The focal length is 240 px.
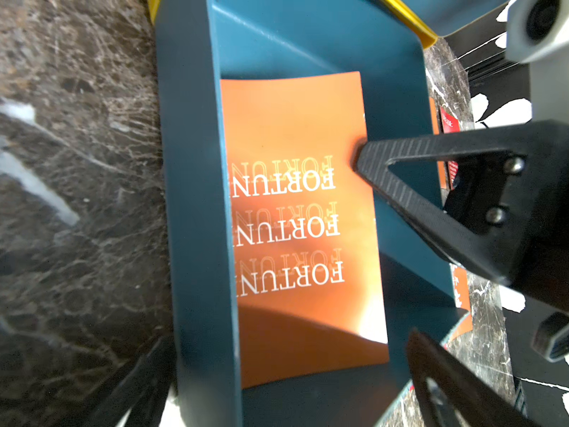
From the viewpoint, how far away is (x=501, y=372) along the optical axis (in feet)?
1.524

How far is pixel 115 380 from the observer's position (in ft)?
0.232

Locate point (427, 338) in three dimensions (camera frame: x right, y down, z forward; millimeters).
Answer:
(51, 41, 85)

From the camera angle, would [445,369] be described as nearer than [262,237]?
Yes

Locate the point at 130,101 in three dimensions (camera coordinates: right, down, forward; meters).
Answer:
(-0.072, -0.049, 0.111)

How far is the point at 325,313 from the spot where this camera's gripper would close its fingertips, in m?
0.025

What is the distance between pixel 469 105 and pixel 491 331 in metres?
0.486

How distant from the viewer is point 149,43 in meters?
0.119

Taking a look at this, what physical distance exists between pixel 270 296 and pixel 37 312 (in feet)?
0.275

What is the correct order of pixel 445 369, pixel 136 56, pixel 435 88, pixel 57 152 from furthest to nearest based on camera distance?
pixel 435 88 > pixel 136 56 > pixel 57 152 > pixel 445 369

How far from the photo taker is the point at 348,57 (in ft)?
0.596

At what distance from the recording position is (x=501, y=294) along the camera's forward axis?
58.3cm

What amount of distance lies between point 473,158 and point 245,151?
112mm

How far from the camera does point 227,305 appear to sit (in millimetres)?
70

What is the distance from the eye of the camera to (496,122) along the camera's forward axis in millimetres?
611

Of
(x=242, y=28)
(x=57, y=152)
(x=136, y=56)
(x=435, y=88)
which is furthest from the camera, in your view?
(x=435, y=88)

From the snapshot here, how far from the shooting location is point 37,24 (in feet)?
0.307

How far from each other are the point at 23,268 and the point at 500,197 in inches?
7.42

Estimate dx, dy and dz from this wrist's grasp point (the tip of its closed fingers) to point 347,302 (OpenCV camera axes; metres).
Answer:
(0.029, -0.008, 0.020)

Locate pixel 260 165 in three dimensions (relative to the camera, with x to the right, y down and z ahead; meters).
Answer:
(-0.011, -0.021, 0.113)

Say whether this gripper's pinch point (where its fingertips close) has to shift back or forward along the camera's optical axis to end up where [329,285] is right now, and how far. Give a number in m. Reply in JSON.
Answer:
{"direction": "forward", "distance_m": 0.019}

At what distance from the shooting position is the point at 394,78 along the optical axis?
0.595ft

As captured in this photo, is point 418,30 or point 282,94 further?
point 418,30

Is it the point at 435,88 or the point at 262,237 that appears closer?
the point at 262,237

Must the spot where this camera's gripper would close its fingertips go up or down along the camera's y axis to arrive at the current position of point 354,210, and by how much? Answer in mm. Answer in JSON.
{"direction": "up", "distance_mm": 50}

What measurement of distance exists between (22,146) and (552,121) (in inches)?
8.09

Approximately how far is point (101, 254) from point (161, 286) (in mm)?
27
